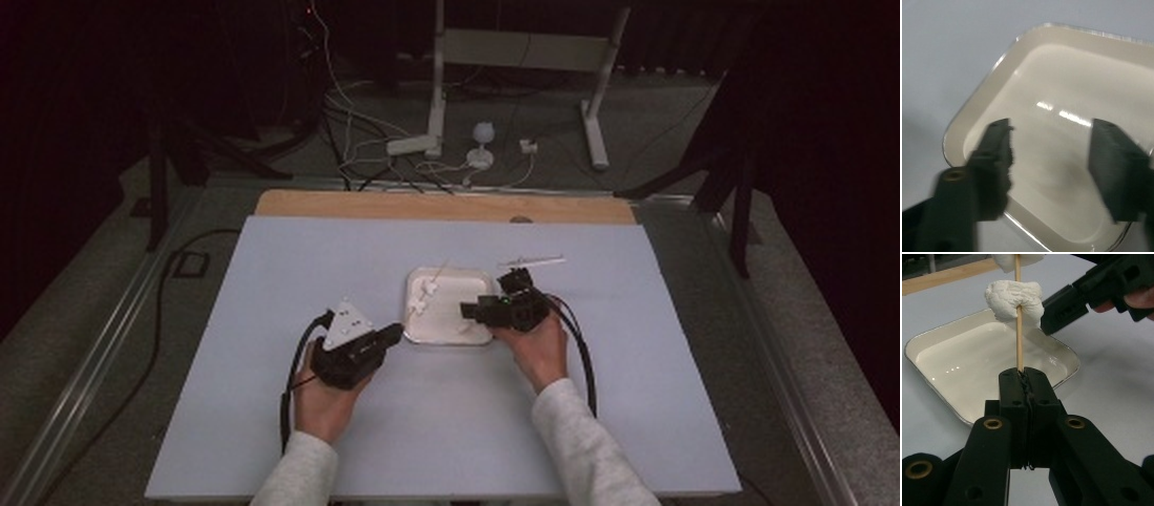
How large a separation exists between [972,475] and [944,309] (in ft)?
1.065

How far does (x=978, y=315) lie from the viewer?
0.975 ft

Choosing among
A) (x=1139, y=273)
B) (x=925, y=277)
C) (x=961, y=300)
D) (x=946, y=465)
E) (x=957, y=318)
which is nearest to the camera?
(x=946, y=465)

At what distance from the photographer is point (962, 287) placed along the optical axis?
383 mm

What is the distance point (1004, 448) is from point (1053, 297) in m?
0.167

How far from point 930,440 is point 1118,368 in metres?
0.224

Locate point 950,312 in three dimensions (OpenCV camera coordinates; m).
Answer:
(-0.114, -0.100, 0.324)

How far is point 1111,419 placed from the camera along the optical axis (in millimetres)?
231

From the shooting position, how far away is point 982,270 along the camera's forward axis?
473 millimetres

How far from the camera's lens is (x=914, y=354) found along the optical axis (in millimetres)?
241

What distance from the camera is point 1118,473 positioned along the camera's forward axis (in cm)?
5.4

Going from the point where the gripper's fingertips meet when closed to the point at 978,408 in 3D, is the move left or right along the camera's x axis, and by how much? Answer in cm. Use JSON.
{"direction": "left", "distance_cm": 4.2}

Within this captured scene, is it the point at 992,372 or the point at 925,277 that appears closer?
the point at 992,372

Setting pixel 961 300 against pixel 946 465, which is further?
pixel 961 300

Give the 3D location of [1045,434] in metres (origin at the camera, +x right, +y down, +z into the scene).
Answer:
(0.006, 0.018, 0.079)

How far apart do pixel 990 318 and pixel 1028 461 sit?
0.852ft

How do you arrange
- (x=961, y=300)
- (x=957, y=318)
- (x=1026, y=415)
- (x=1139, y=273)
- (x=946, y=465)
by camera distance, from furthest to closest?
(x=961, y=300)
(x=957, y=318)
(x=1139, y=273)
(x=1026, y=415)
(x=946, y=465)

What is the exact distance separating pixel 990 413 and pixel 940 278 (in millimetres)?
445

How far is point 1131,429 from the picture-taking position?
8.90 inches

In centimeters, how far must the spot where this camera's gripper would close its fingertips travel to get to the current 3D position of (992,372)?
14.1

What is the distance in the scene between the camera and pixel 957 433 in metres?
0.193

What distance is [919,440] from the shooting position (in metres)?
0.182

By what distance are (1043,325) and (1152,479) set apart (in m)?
0.161

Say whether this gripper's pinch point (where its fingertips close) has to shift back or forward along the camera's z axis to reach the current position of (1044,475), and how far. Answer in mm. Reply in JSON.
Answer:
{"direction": "forward", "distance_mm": 68}

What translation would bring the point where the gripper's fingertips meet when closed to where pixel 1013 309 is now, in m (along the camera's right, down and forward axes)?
(-0.004, -0.050, 0.024)

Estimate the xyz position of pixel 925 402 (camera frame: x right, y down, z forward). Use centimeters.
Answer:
(-9.9, 2.2, 21.0)

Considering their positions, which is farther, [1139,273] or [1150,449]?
[1150,449]
